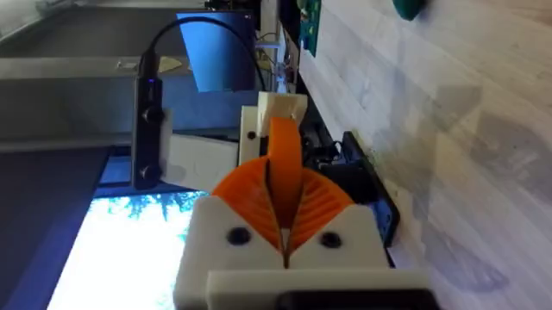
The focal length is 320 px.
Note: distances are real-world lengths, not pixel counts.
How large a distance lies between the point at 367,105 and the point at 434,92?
172 mm

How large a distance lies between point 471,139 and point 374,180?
193mm

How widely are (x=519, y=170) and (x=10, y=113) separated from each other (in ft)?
12.21

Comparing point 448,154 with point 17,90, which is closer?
point 448,154

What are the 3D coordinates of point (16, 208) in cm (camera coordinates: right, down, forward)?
(-182.1, 40.5, 218.2)

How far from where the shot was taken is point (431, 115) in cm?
33.6

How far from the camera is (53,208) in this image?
7.350 ft

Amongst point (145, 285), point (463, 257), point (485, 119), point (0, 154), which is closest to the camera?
point (485, 119)

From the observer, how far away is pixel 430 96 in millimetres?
336

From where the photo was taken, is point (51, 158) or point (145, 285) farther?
point (51, 158)

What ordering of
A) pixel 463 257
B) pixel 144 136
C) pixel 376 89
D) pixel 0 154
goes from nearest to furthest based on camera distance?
pixel 463 257, pixel 144 136, pixel 376 89, pixel 0 154

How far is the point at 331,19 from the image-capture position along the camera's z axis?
0.68 metres

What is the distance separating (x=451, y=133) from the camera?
0.31 meters

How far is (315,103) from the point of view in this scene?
0.85 meters

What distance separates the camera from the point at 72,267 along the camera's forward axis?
2.06 meters

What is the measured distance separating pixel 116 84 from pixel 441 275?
129.99 inches

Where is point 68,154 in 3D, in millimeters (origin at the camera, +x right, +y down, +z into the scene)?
(-1813, 35, 2707)

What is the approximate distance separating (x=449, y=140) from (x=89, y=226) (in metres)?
2.50

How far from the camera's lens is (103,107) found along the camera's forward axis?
9.697ft

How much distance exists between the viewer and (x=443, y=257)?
323 millimetres

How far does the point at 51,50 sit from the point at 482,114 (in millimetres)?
4635

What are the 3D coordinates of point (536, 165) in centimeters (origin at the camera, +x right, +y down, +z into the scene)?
(17.9, 1.1, 21.9)

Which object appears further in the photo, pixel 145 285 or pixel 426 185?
pixel 145 285
